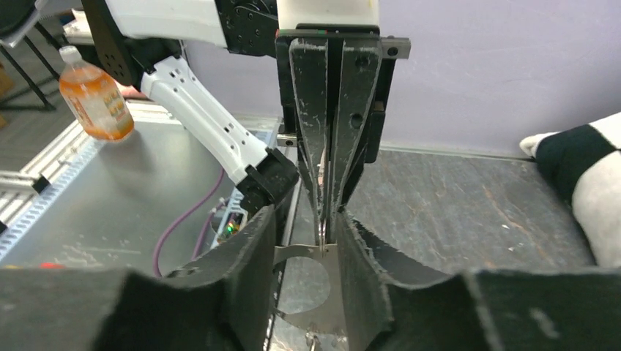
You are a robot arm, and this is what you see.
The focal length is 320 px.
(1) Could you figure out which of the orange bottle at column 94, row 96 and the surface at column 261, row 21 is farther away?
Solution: The orange bottle at column 94, row 96
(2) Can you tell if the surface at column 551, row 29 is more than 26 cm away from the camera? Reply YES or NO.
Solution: YES
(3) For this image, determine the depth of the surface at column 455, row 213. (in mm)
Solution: Roughly 588 mm
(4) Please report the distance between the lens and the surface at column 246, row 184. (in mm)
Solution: Roughly 461 mm
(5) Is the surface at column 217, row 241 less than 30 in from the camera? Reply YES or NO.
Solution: YES
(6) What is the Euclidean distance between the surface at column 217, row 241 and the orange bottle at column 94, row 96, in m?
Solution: Roughly 0.404 m
